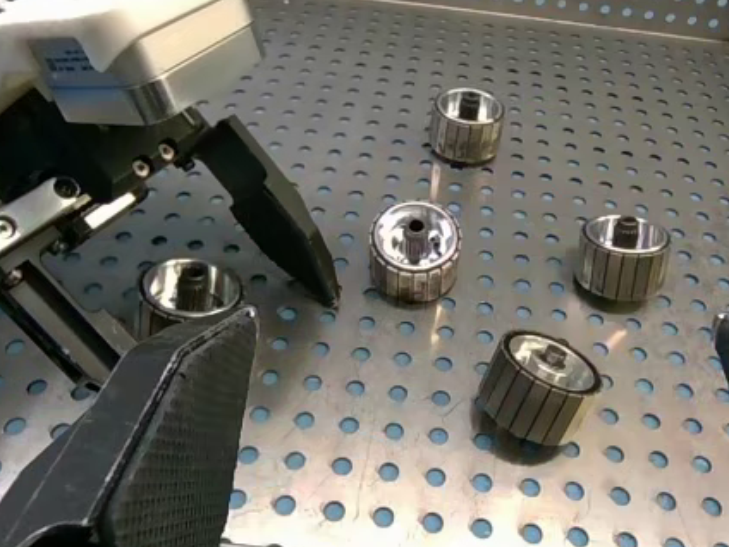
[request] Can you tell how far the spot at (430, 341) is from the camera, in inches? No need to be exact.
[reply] It's roughly 10 in from the lens.
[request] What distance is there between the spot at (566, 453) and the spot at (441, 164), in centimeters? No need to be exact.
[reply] Just about 16 cm.
